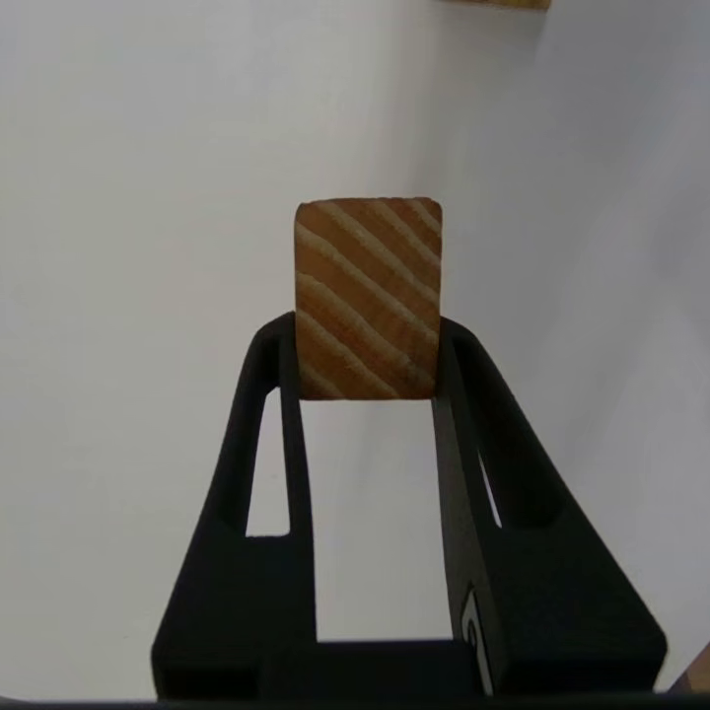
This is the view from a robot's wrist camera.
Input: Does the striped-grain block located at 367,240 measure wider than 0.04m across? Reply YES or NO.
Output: NO
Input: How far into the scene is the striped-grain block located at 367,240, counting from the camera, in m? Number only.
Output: 0.106
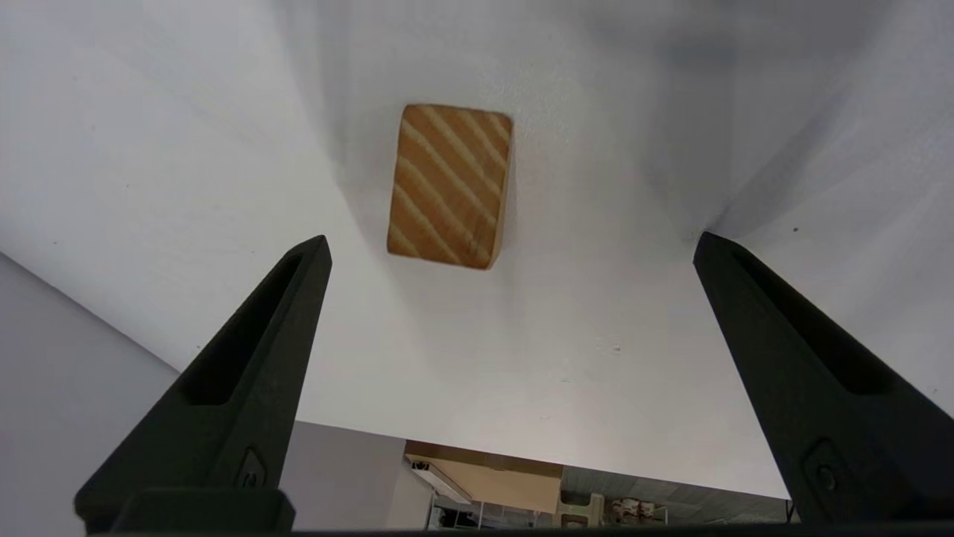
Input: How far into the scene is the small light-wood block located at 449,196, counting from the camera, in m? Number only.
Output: 0.111
